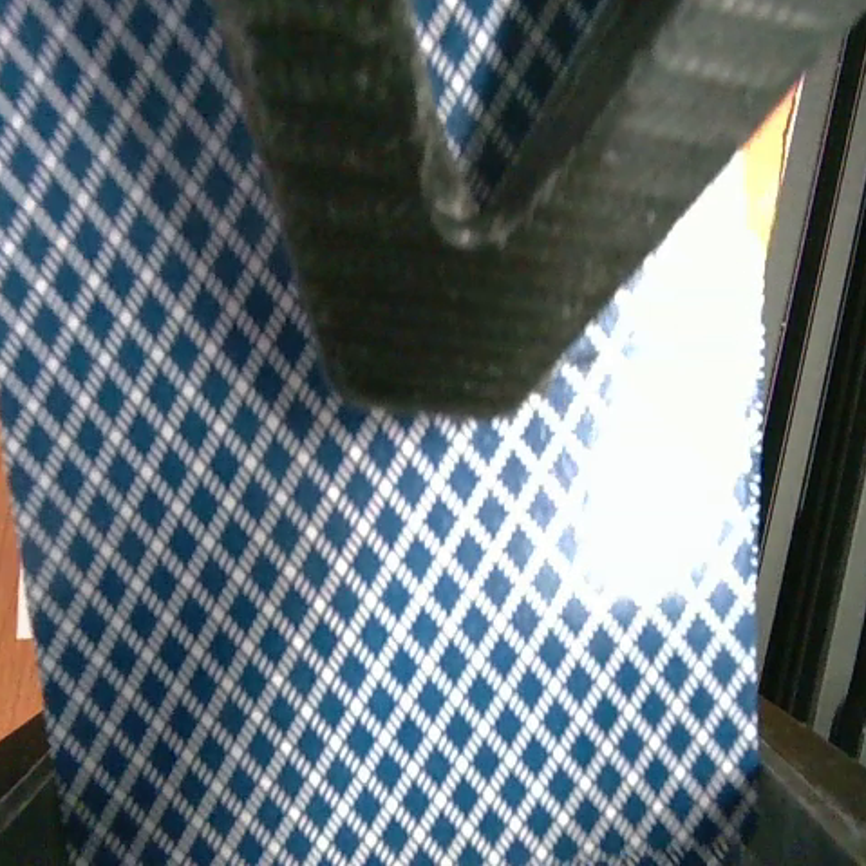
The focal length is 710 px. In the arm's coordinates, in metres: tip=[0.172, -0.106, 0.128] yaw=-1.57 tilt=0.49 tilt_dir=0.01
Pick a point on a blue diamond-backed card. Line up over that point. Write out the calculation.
Blue diamond-backed card: pixel (342, 635)
Going straight down, the gripper lands at: (416, 690)
Offset right in the picture: about -0.007 m
Offset up in the picture: about 0.015 m
Picture right, in the arm's axes = (cos(yaw), sin(yaw)) = (cos(-1.57), sin(-1.57)) = (0.001, -1.000)
Picture up, in the arm's axes = (-sin(yaw), cos(yaw)) = (1.000, 0.001)
Move = offset right * picture right + offset up * picture up = -0.007 * (0.001, -1.000) + 0.015 * (1.000, 0.001) = (0.015, 0.007) m
Target = tip + move = (0.172, -0.106) + (0.015, 0.007) = (0.187, -0.099) m
Length of the move = sqrt(0.015^2 + 0.007^2) = 0.017 m
Lined up before the move (within 0.02 m)? 0.017 < 0.02, so yes
